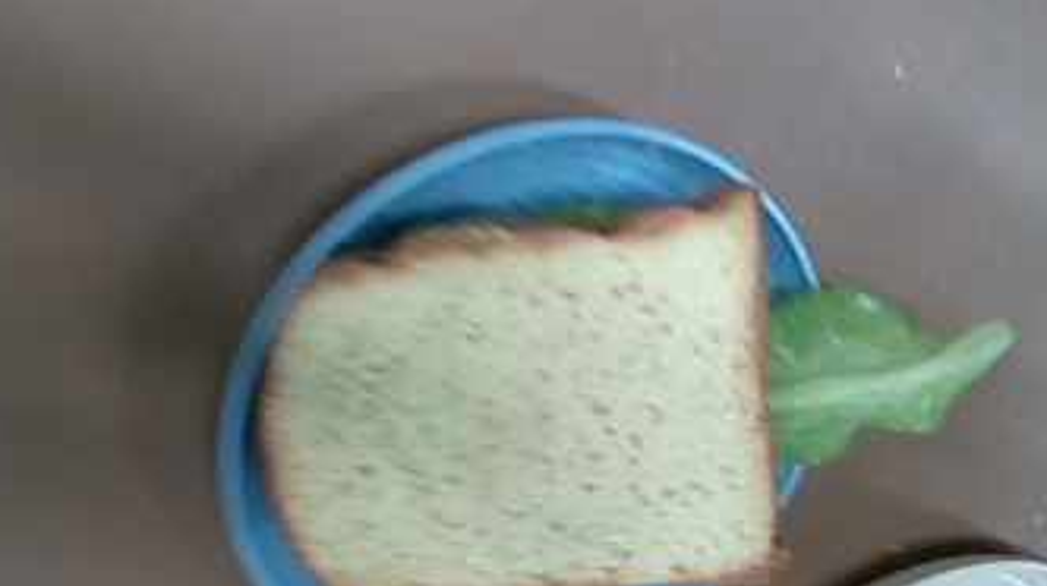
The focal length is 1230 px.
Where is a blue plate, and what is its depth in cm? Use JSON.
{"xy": [531, 165], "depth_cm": 36.2}
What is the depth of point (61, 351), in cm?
35.7
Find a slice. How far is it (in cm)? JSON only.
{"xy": [515, 414], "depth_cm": 36.9}
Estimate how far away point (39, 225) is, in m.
0.341
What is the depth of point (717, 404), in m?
0.373
